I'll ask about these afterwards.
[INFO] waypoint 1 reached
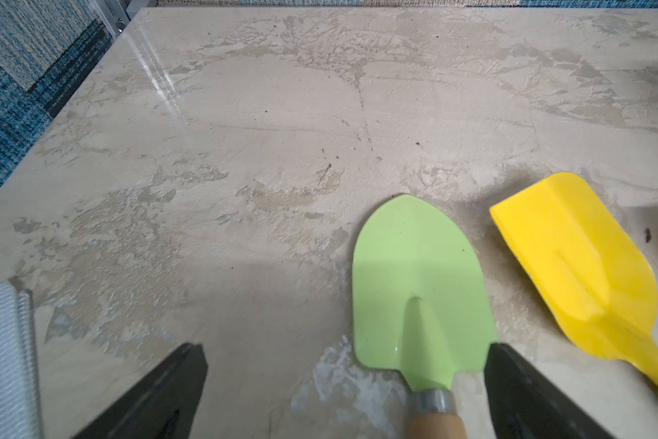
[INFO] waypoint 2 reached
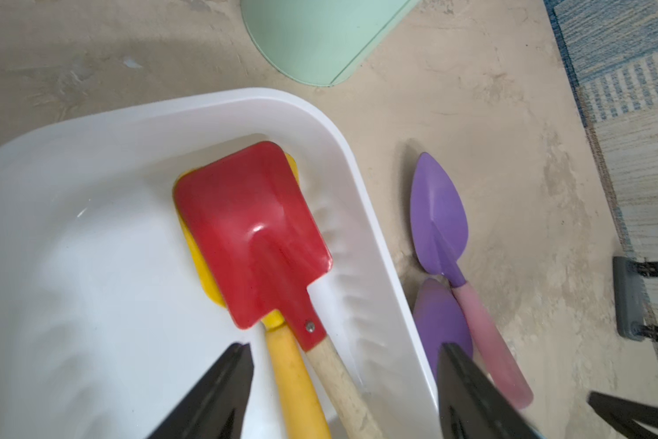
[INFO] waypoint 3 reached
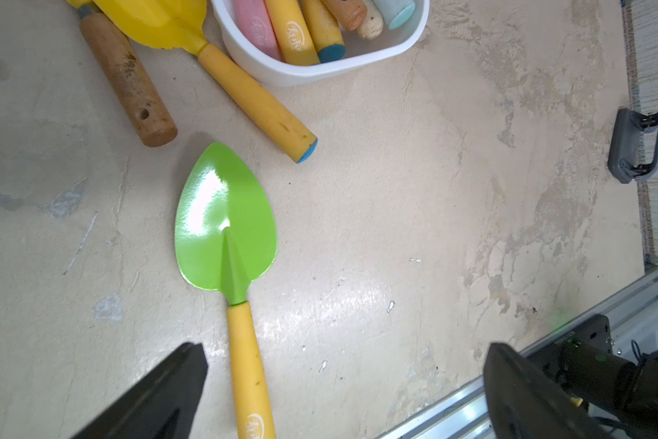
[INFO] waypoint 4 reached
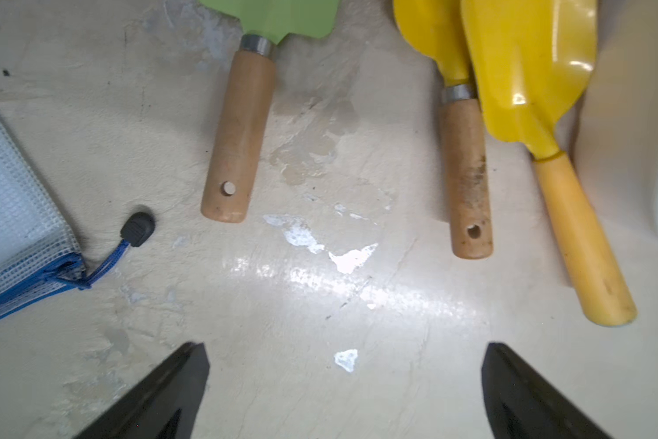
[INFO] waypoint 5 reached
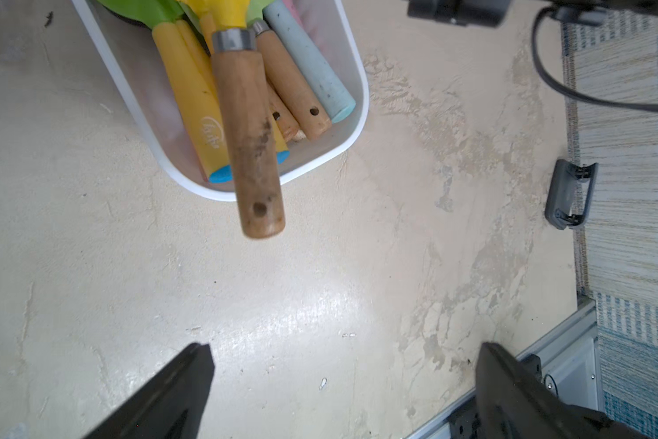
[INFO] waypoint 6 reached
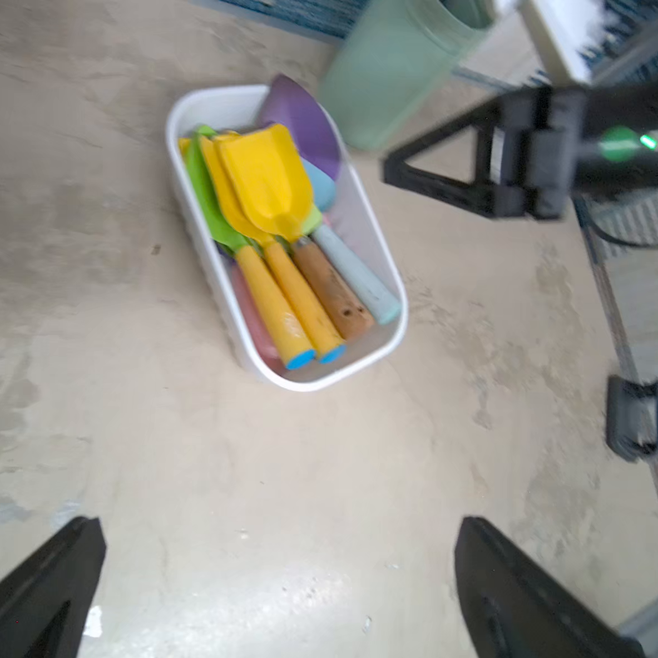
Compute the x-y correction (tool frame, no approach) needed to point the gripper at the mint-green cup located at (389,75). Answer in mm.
Right 107 millimeters; up 126 millimeters.
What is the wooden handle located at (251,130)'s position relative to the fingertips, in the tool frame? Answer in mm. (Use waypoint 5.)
Left 41 millimeters; up 51 millimeters; forward 64 millimeters.
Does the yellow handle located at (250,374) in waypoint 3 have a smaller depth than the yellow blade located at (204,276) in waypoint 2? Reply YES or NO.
NO.
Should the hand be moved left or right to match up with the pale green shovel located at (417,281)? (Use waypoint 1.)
Right.
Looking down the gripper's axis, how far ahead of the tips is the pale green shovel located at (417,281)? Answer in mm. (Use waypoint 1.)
58 millimeters.
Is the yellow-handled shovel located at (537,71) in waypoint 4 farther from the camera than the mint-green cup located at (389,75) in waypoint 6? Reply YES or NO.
NO.
